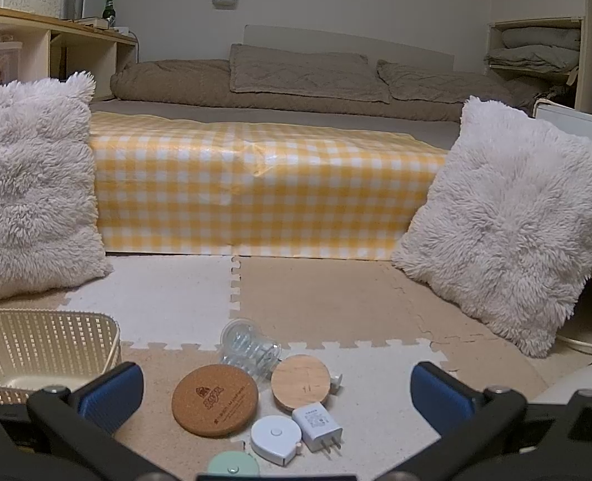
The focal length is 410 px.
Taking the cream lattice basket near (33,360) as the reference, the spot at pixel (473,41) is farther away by 1665 millimeters.
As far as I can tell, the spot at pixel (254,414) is 435 millimeters from the camera.
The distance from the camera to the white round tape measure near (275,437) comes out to 385 millimeters.
